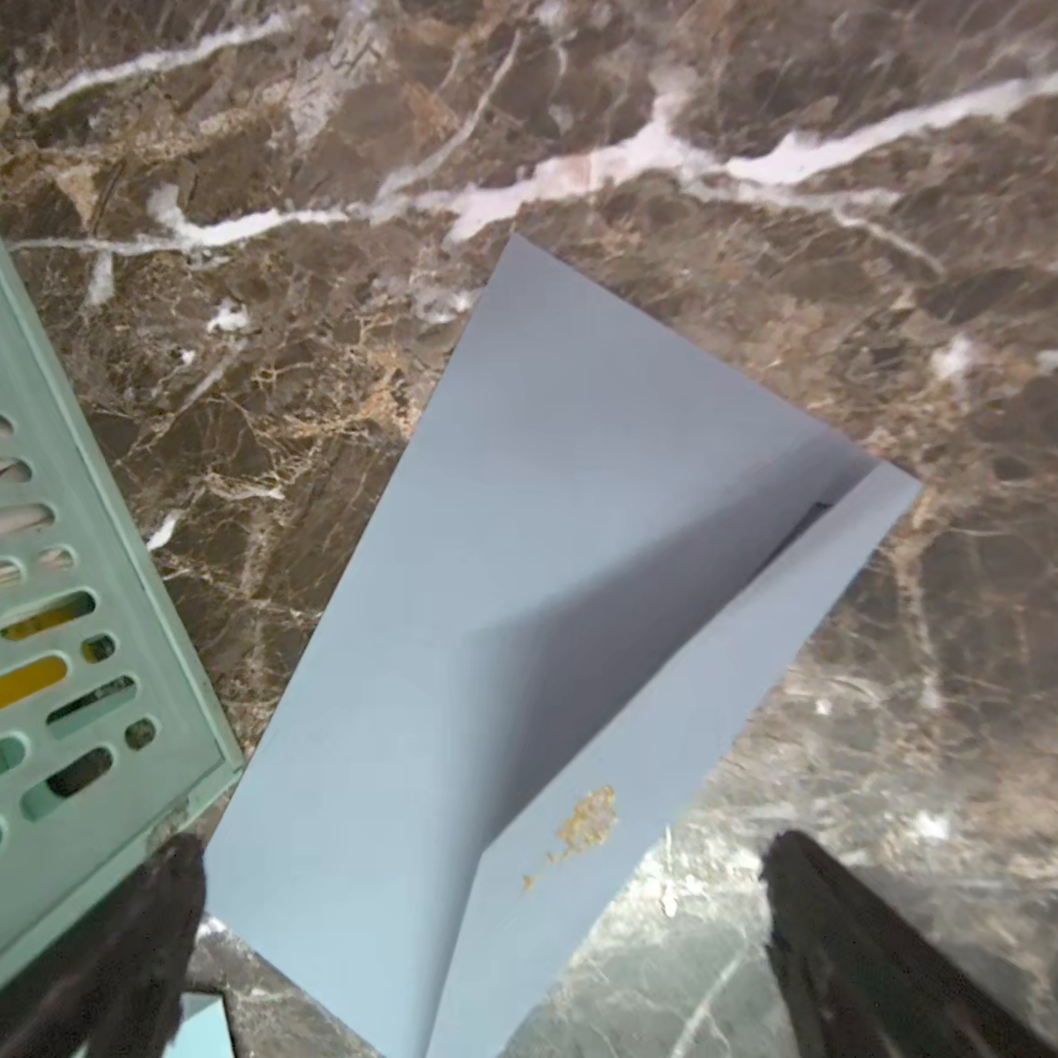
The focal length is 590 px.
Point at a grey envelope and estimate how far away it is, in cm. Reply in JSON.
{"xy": [622, 534], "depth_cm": 15.1}
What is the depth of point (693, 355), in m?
0.141
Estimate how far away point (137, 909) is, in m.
0.077
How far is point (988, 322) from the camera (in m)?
0.129
